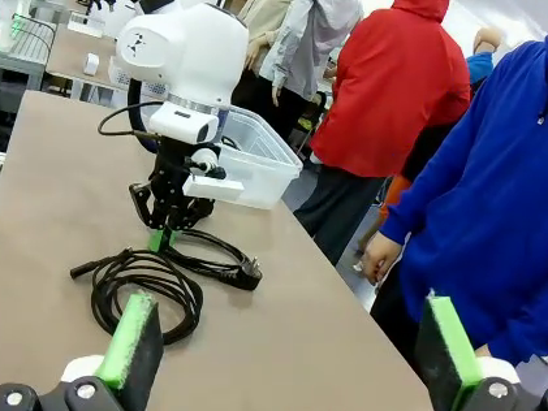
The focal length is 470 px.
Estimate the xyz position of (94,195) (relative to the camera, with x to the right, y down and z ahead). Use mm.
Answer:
(-300, -15, 754)

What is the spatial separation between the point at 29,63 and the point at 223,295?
5.216 feet

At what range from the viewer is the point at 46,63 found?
5.889ft

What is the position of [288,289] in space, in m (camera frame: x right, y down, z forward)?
(0.023, 0.134, 0.747)

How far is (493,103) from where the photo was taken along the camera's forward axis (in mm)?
839

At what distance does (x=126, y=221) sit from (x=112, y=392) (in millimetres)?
654

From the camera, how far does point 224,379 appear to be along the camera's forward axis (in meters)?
0.517

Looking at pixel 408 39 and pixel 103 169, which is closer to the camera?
pixel 103 169

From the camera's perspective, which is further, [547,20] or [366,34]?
[547,20]

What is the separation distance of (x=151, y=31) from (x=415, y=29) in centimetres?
150.6

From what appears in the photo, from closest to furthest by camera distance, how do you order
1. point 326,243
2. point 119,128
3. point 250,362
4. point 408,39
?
point 250,362 < point 119,128 < point 408,39 < point 326,243

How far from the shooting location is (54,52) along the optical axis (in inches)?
78.30

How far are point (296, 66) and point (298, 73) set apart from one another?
3.8cm

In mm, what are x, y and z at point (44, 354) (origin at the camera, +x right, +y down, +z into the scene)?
(-237, 156, 436)

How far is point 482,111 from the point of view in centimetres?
87.9

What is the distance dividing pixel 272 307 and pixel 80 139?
0.541 m

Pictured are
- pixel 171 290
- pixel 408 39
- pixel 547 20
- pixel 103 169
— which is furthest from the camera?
pixel 547 20

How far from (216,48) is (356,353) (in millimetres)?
466

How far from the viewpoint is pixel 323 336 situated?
2.195ft

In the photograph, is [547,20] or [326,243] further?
[547,20]

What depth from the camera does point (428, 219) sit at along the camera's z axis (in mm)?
946

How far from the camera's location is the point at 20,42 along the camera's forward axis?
1895 millimetres

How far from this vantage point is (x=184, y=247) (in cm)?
73.0
